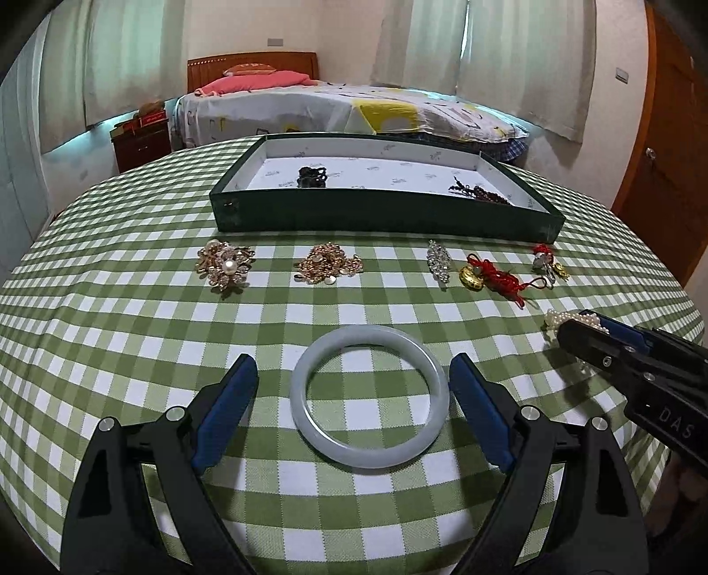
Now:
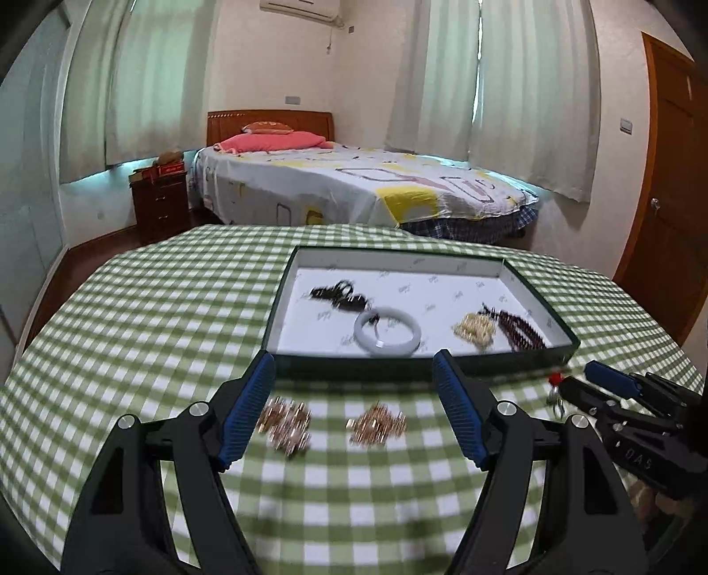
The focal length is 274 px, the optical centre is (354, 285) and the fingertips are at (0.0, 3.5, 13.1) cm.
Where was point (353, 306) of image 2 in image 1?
[319, 184]
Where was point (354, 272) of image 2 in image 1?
[323, 158]
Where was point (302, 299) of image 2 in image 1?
[267, 175]
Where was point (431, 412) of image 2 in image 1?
[394, 257]
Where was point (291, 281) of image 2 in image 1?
[256, 162]
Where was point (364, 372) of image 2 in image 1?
[319, 218]
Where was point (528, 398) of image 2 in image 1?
[511, 261]
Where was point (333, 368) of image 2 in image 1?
[284, 208]
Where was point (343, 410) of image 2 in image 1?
[291, 252]
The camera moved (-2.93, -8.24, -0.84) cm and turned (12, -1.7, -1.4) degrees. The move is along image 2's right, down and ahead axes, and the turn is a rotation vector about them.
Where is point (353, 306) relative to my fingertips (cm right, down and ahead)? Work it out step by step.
Same point in image 1: (319, 184)
Lens distortion: too large to triangulate
Depth by eye ≈ 30.7 cm
Right of the camera = (x − centre x) × depth ÷ focal length = (353 − 354) × 30.7 ÷ 274 = -0.1 cm
Down from the camera = (y − centre y) × depth ÷ focal length = (306 − 285) × 30.7 ÷ 274 = 2.4 cm
Offset = (right, down, depth) − fingertips = (-0.1, 2.4, 30.7) − (0.0, 3.5, 13.1) = (-0.1, -1.1, 17.6) cm
Between the fingers? no
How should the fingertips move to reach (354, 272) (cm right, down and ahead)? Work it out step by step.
Same point in image 1: (323, 158)
Lens distortion: too large to triangulate
Depth by eye ≈ 38.7 cm
Right of the camera = (x − centre x) × depth ÷ focal length = (354 − 354) × 38.7 ÷ 274 = 0.0 cm
Down from the camera = (y − centre y) × depth ÷ focal length = (272 − 285) × 38.7 ÷ 274 = -1.8 cm
Offset = (right, down, depth) − fingertips = (0.0, -1.8, 38.7) − (0.0, 3.5, 13.1) = (0.0, -5.3, 25.6) cm
Between the fingers? no
